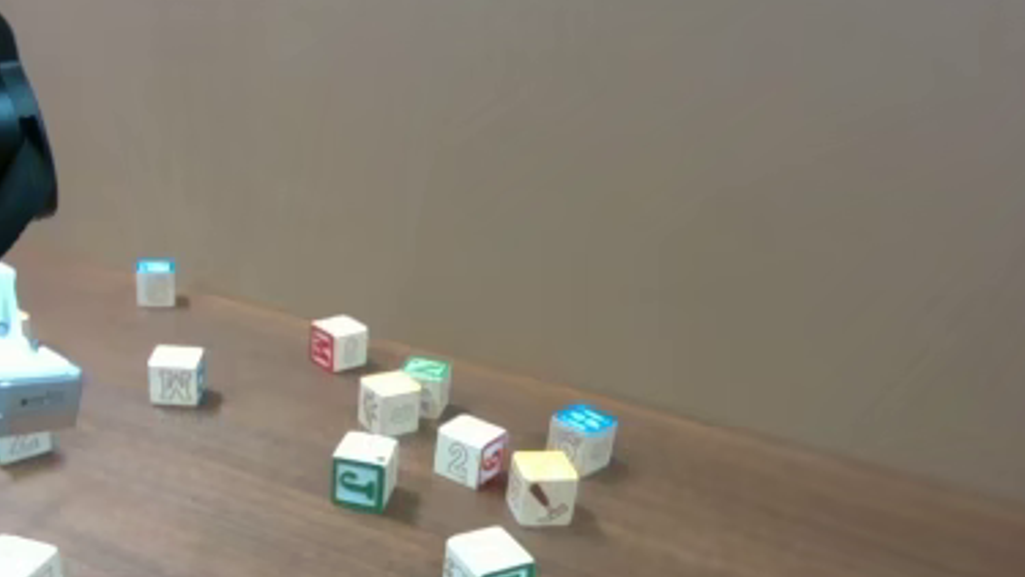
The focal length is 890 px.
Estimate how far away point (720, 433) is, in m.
0.608
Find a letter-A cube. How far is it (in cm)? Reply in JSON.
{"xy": [364, 458], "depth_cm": 47.1}
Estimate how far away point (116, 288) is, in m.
0.761
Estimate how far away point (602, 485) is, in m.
0.529
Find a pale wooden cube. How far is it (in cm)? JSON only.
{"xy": [12, 572], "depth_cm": 35.5}
